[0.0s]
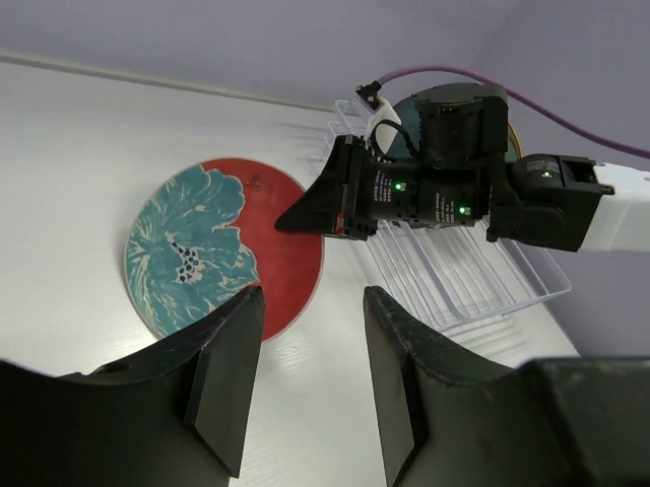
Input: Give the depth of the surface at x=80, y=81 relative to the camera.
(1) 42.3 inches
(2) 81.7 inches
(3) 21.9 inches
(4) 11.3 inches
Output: 3
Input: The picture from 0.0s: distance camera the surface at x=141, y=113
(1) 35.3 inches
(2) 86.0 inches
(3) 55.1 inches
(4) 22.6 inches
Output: 4
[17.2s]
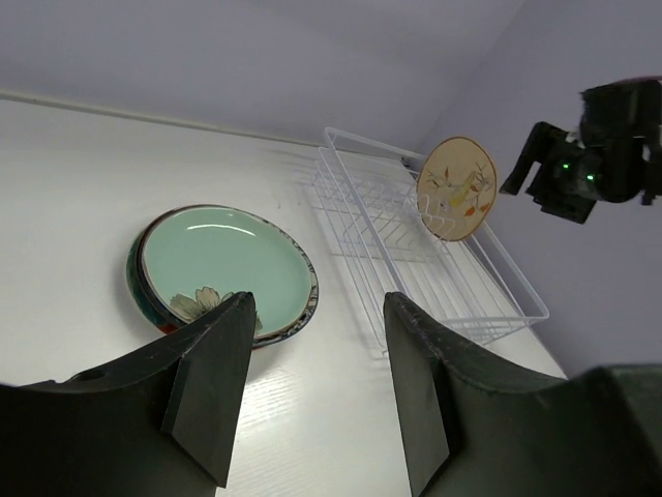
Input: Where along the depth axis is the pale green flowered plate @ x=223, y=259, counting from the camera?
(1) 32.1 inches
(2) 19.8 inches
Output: 2
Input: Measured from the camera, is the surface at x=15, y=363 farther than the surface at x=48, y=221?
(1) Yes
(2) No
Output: 2
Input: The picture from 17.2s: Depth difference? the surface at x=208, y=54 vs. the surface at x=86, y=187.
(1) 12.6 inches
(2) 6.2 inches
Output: 2
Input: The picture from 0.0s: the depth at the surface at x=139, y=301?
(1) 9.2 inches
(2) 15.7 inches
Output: 2
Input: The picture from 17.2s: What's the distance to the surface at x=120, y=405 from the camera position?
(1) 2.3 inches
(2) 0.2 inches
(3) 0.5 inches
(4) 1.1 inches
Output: 1
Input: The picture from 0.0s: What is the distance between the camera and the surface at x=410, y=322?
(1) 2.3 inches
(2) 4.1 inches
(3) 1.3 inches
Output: 2
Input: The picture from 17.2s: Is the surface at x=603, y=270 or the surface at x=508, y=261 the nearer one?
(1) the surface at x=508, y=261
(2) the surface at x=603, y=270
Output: 2
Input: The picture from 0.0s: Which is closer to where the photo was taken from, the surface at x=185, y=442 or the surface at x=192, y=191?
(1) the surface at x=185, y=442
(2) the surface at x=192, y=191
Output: 1
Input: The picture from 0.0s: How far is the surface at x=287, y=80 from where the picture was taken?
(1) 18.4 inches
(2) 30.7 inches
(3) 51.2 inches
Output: 2
